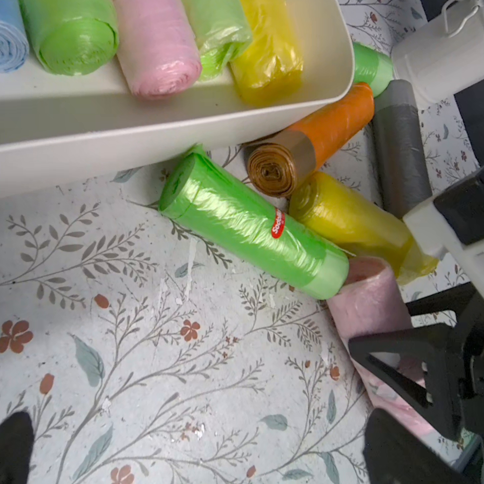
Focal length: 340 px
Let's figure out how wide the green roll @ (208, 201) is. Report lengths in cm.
3.9 cm.
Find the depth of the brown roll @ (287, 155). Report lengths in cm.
24.3 cm.
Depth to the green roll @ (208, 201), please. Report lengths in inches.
8.0 in.
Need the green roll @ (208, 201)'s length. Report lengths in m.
0.145 m.
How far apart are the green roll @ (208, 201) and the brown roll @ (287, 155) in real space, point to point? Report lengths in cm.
8.0 cm.
